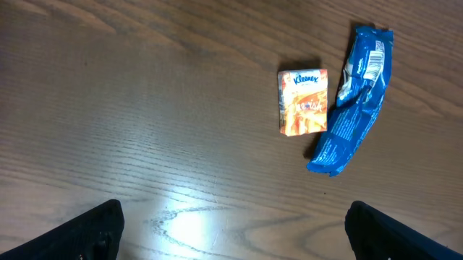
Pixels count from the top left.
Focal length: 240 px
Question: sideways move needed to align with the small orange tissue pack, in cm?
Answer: right by 8

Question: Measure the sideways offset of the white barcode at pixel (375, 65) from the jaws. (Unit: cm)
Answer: right by 17

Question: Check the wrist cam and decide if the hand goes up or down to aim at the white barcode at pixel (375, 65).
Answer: up

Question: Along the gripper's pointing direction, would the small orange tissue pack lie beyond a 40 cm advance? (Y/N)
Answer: N

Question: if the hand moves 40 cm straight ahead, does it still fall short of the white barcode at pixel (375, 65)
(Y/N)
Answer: N

